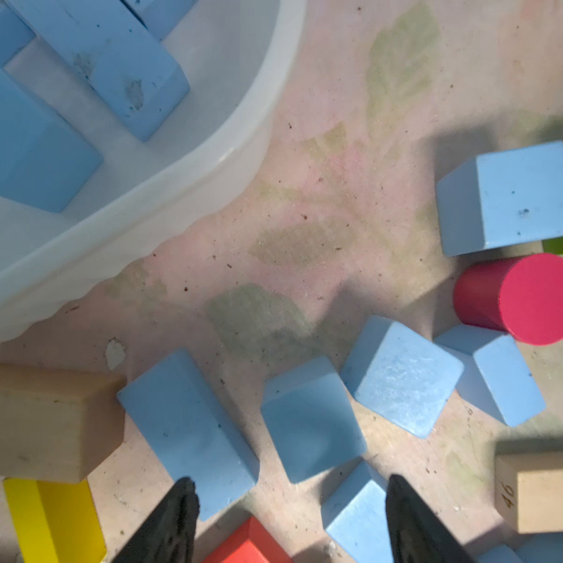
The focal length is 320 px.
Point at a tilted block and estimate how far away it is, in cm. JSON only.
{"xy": [309, 418], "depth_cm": 11.2}
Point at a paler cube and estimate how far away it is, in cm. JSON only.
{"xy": [401, 378], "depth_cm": 10.9}
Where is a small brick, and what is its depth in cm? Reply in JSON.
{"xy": [492, 375], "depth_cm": 10.8}
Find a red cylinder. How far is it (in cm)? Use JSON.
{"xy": [526, 297], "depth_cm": 10.6}
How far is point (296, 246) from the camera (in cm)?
13.2
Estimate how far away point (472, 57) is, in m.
0.13
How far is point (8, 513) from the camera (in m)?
0.14
